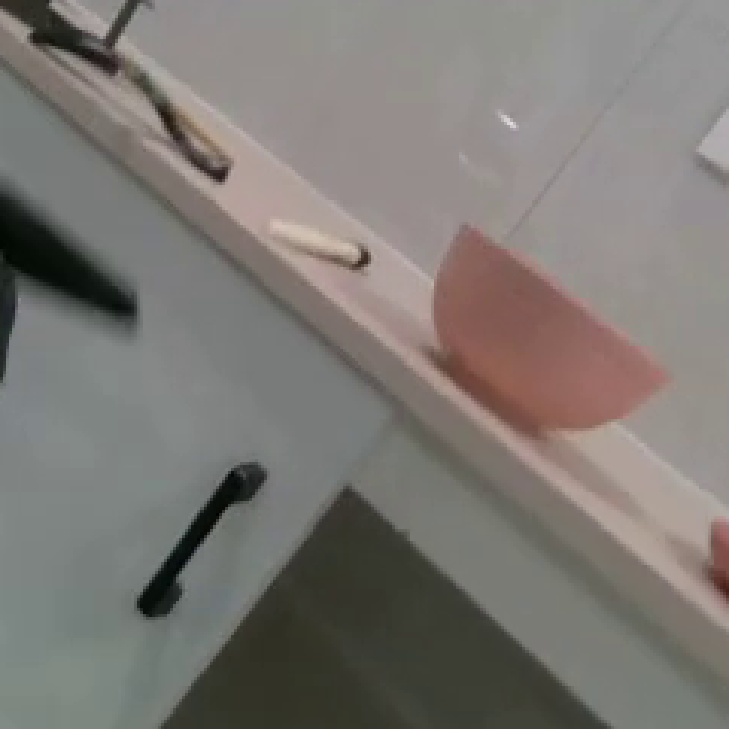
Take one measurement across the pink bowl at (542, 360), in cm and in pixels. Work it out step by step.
True size ≈ 12.1 cm
Opposite edges: (439, 281), (617, 418)
Apparent size = √((617 - 439)² + (418 - 281)²) = 225 px
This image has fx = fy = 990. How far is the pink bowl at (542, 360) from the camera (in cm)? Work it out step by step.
Distance = focal length · true size / apparent size = 990 · 12.1 / 225 = 53.2 cm
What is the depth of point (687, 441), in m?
0.988
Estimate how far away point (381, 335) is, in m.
0.506
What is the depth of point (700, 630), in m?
0.416
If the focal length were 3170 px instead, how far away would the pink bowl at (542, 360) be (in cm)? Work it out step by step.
Distance = focal length · true size / apparent size = 3170 · 12.1 / 225 = 170.5 cm
